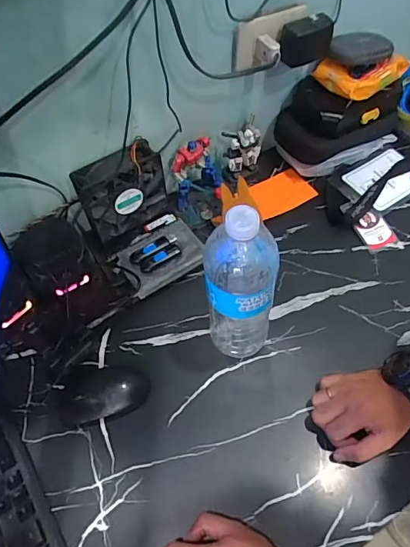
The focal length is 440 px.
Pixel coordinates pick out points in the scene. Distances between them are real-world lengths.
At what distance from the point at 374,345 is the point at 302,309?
4.37 inches

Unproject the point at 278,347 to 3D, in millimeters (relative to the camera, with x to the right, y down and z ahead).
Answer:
(102, 103, 600)

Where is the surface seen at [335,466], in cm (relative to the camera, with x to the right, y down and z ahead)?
(15.7, 23.2, 51.0)

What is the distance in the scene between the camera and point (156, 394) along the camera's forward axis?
0.572 m

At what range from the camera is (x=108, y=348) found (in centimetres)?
61.0

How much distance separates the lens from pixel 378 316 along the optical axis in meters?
0.616

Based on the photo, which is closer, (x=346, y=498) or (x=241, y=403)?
(x=346, y=498)

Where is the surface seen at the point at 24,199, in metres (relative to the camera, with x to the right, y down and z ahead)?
(-0.239, -0.098, 0.606)

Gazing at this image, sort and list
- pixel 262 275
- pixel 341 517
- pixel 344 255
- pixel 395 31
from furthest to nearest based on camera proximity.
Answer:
pixel 395 31 → pixel 344 255 → pixel 341 517 → pixel 262 275

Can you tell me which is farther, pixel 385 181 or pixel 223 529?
pixel 385 181

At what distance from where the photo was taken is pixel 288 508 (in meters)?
0.491

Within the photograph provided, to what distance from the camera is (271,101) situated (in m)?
0.739

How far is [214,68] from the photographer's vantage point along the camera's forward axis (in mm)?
617

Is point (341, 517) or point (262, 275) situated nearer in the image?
point (262, 275)

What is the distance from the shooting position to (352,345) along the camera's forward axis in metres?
0.596

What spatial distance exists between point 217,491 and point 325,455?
0.136 metres

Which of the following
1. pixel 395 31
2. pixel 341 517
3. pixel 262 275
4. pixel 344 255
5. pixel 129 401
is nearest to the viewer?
pixel 262 275

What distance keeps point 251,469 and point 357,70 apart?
60.2 centimetres

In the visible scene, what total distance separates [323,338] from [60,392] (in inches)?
14.09

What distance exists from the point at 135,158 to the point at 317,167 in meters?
0.316

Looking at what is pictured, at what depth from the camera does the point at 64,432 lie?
1.821 feet

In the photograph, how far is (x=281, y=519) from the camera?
48.5cm

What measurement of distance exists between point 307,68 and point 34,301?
550 mm
